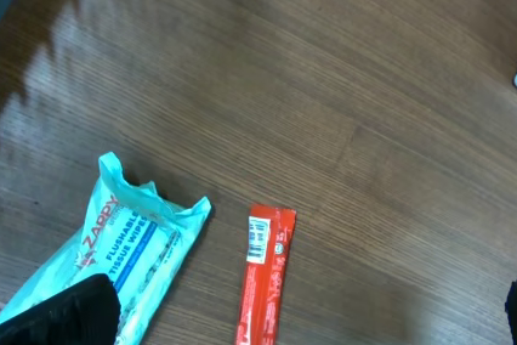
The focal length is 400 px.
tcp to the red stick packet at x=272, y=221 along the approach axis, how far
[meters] 0.174 meters forward.
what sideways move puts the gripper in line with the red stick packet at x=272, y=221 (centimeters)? 3.2 centimeters to the left, roughly.
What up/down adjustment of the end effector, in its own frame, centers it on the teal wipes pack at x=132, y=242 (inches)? For the arm to point straight at the teal wipes pack at x=132, y=242, its up/down shift in the end effector's frame is 3.2 inches down.
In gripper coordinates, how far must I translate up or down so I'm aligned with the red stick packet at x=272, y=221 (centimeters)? The gripper's vertical error to the red stick packet at x=272, y=221, expressed in its own frame, is 10.2 centimeters down.
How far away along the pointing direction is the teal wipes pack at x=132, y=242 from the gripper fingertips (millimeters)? 122 millimeters or so.
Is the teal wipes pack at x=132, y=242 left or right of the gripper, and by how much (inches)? 4.4 inches to the left to line up with the teal wipes pack at x=132, y=242.
